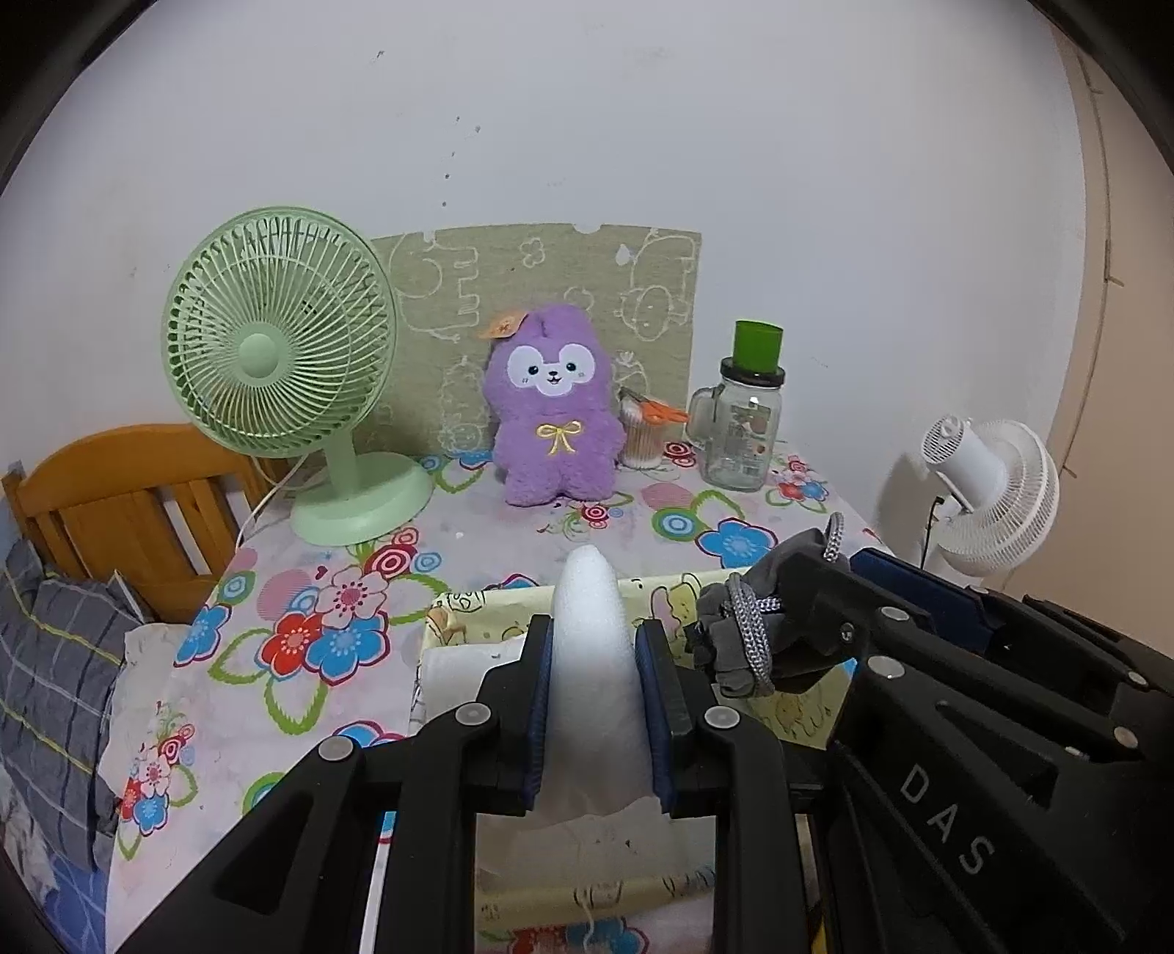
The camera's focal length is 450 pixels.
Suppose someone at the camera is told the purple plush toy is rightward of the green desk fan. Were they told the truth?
yes
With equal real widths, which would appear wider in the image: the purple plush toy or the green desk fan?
the green desk fan
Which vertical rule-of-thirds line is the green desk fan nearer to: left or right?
left
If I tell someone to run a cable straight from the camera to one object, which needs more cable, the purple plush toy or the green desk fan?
the purple plush toy
